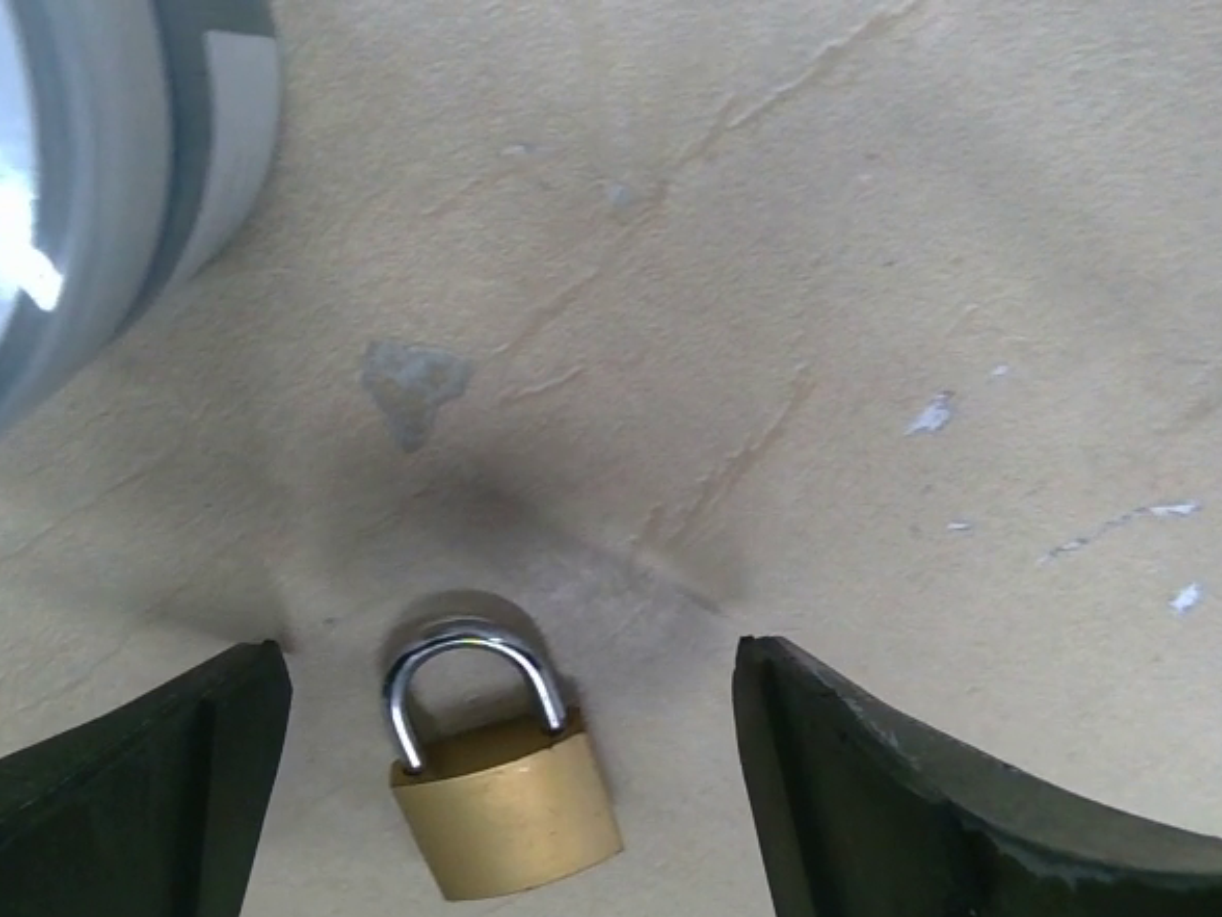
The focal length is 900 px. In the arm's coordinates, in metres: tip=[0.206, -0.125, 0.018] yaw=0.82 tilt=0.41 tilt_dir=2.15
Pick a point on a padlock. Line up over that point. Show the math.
Padlock: at (499, 791)
Where the gripper would land: (509, 627)
Error right in the image: about -0.003 m
Error up in the image: about -0.026 m
Image right, in the arm's axes = (cos(yaw), sin(yaw)) = (cos(0.82), sin(0.82)) = (0.682, 0.731)
Image up, in the arm's axes = (-sin(yaw), cos(yaw)) = (-0.731, 0.682)
Move = error right * image right + error up * image up = -0.003 * (0.682, 0.731) + (-0.026) * (-0.731, 0.682) = (0.017, -0.020) m
Target = tip + move = (0.206, -0.125) + (0.017, -0.020) = (0.223, -0.145) m
Distance to move = sqrt(0.017^2 + (-0.020)^2) = 0.026 m
Lined up to begin with (within 0.02 m)? 0.026 >= 0.02, so no
